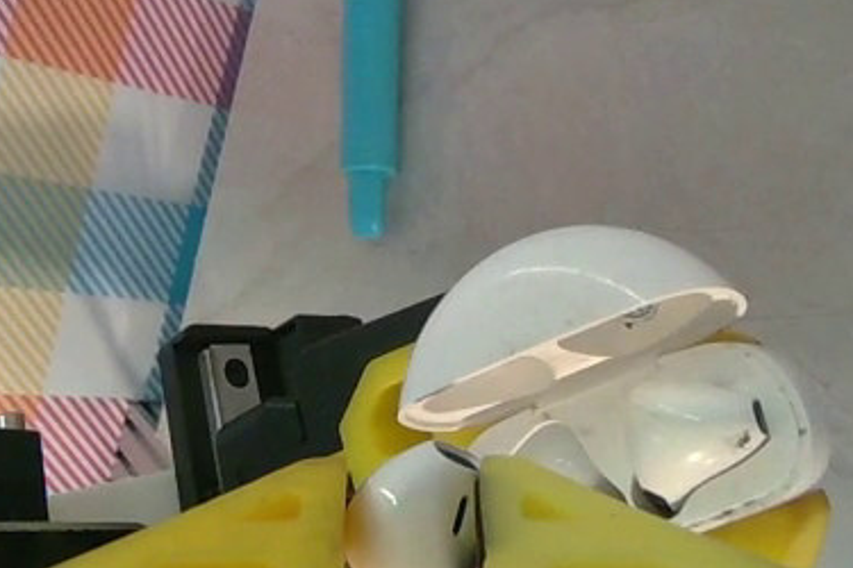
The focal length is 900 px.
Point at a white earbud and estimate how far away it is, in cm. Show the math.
Location: (692, 430)
Opposite edges: (633, 449), (758, 449)
Apparent span = 758 - 633 = 125 px
Physical span ≈ 1.5 cm
Distance from the camera = focal length * physical span / apparent span = 900 * 1.5 / 125 = 10.8 cm
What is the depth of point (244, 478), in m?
0.151
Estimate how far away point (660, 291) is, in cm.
10.4
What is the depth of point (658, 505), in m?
0.109
